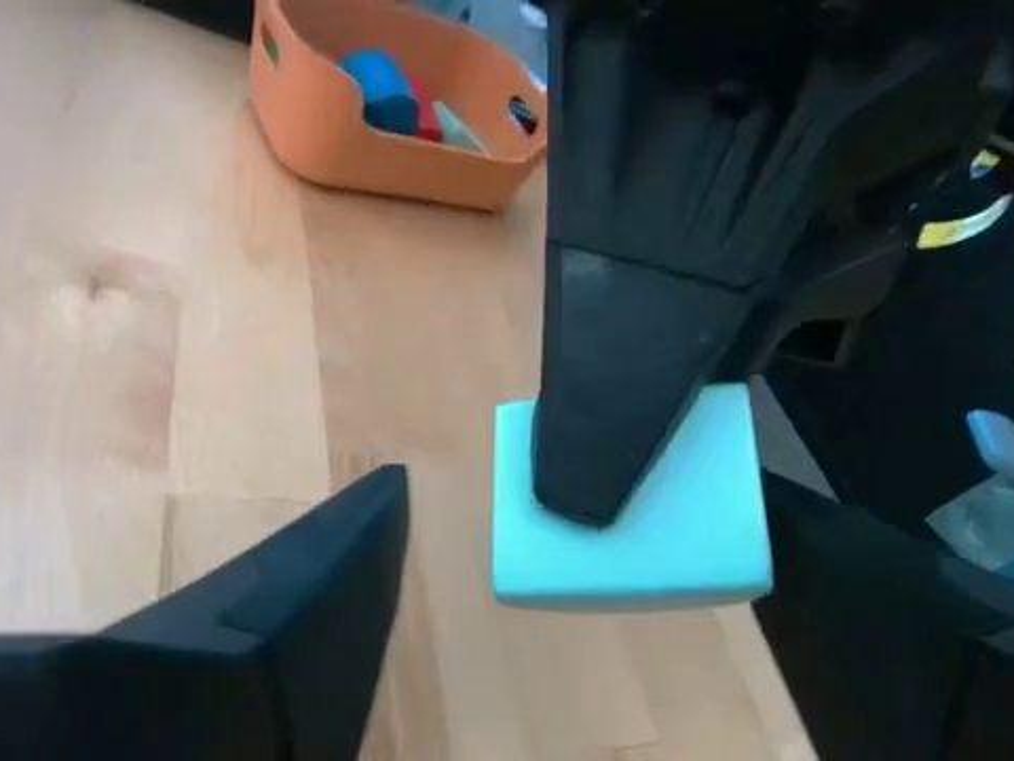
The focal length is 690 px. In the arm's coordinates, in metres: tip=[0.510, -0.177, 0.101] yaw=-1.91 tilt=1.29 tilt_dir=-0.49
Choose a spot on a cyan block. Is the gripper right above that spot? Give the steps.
Cyan block: at (634, 508)
Spot straight below the gripper: (565, 507)
Error right in the image ≈ 0.001 m
Error up in the image ≈ -0.012 m
Image right, in the arm's axes = (cos(yaw), sin(yaw)) = (cos(-1.91), sin(-1.91)) = (-0.333, -0.943)
Image up, in the arm's axes = (-sin(yaw), cos(yaw)) = (0.943, -0.333)
Move = error right * image right + error up * image up = 0.001 * (-0.333, -0.943) + (-0.012) * (0.943, -0.333) = (-0.012, 0.003) m
Goal = tip + move = (0.510, -0.177) + (-0.012, 0.003) = (0.498, -0.174) m
Distance to move = sqrt((-0.012)^2 + 0.003^2) = 0.012 m
Lined up (within 0.02 m)? 0.012 < 0.02, so yes
